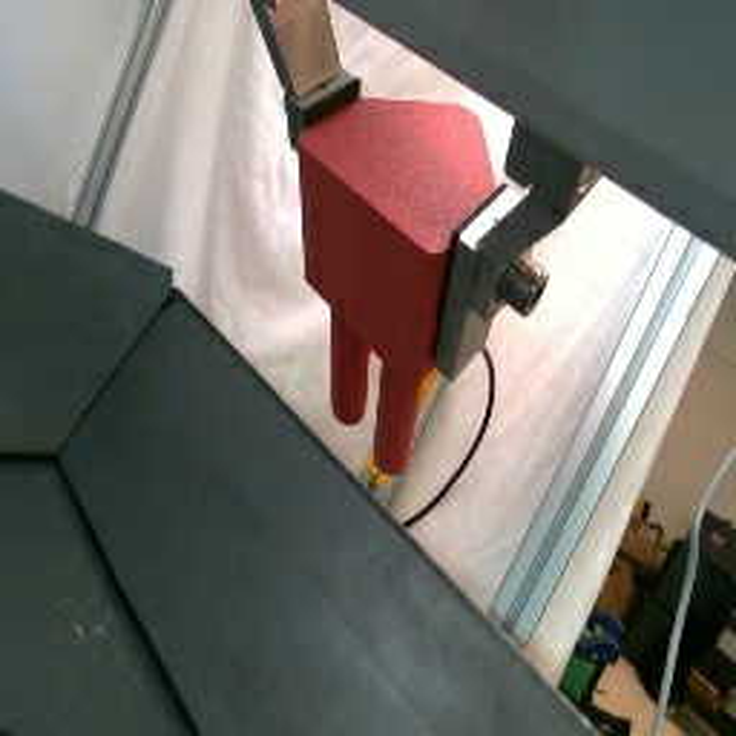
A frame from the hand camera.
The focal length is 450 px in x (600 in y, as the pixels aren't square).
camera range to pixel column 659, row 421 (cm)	41
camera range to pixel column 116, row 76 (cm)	93
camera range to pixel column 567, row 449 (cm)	41
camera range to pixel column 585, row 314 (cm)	45
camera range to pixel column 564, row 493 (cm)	41
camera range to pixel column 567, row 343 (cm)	46
